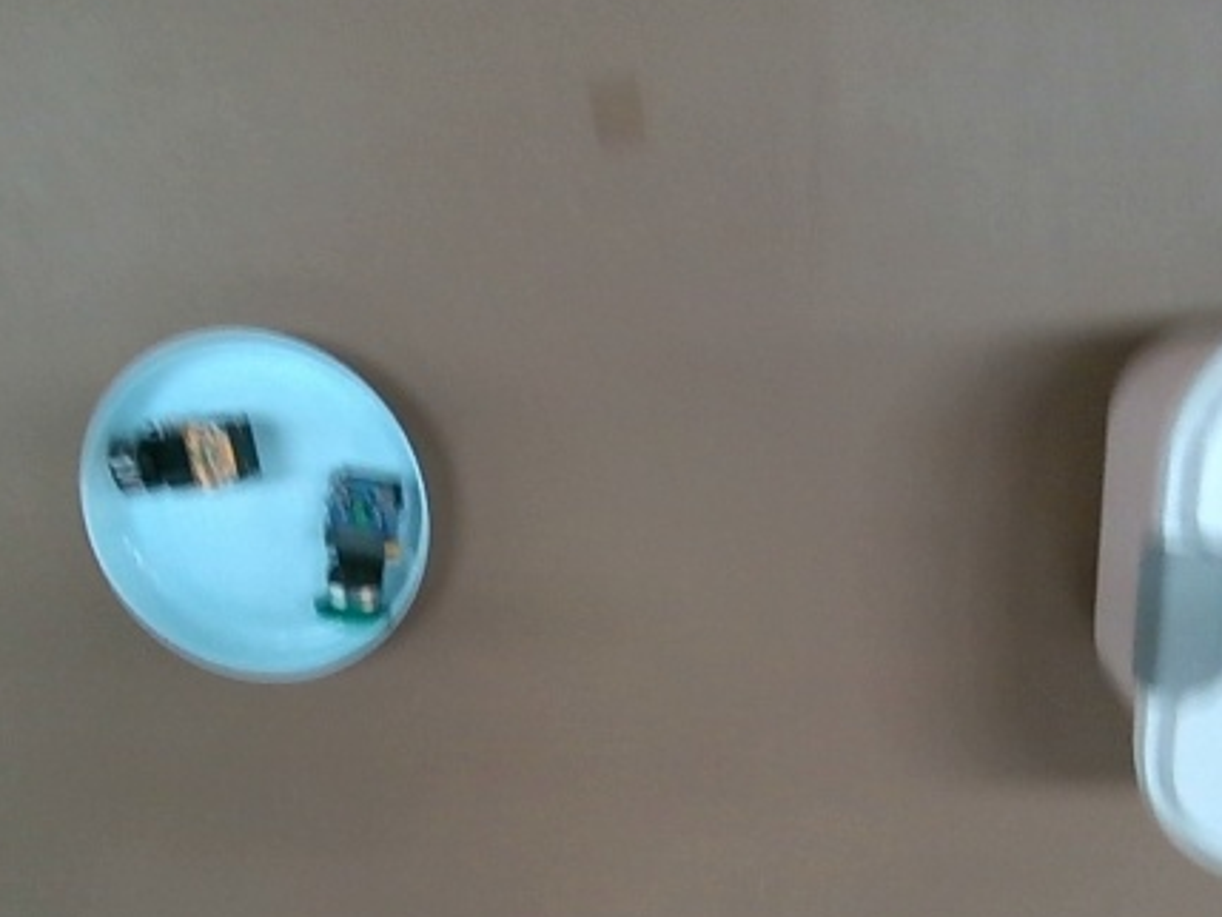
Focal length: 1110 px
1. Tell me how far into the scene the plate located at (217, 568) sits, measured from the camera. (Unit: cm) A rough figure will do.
60
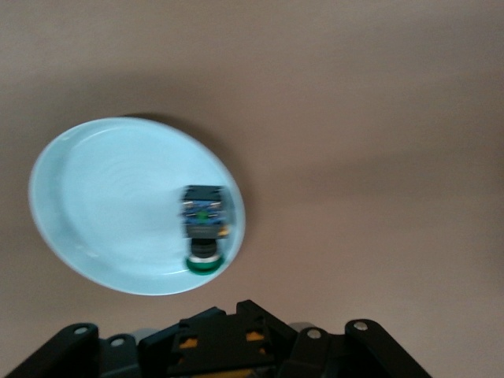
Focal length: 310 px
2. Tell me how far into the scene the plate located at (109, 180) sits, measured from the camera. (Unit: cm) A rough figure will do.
27
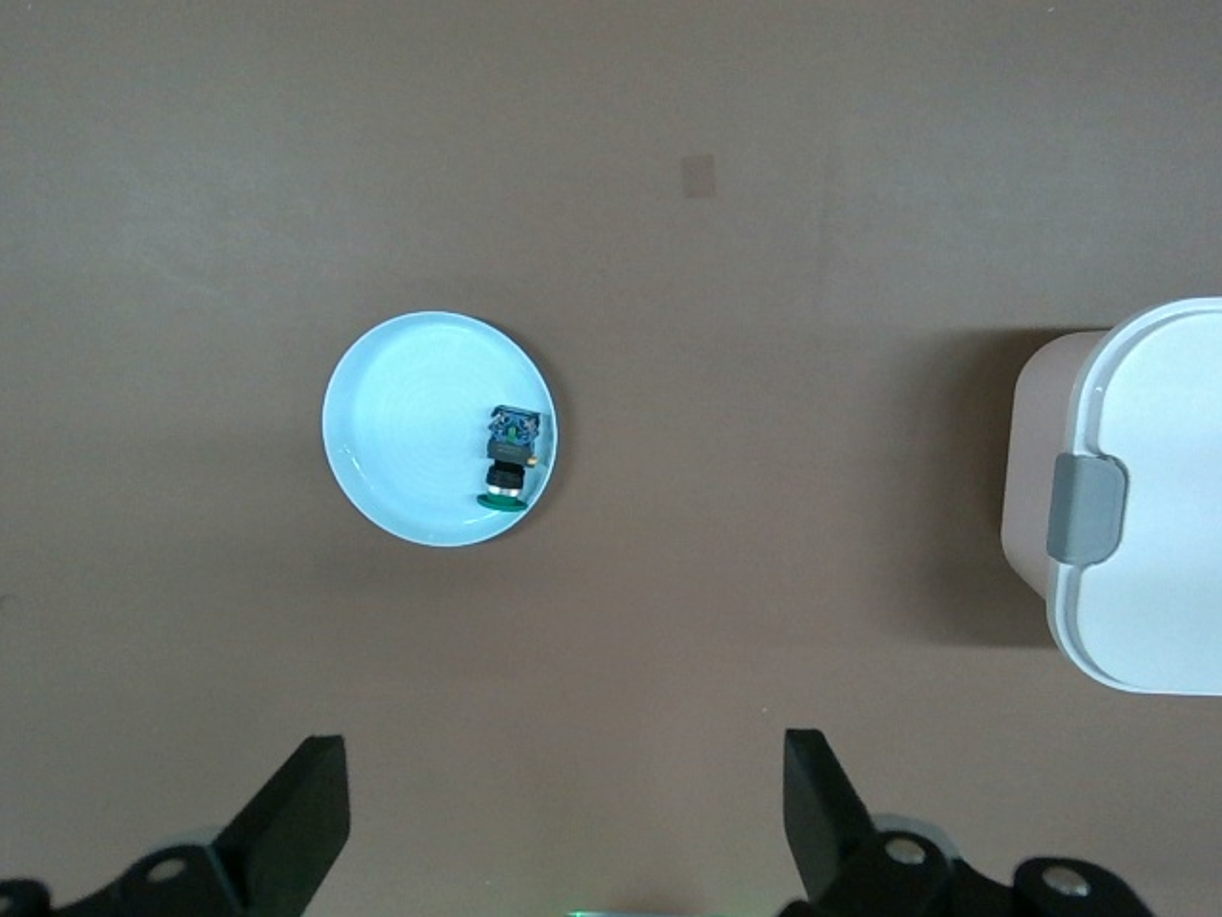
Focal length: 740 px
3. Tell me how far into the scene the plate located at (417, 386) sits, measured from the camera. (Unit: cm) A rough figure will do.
58
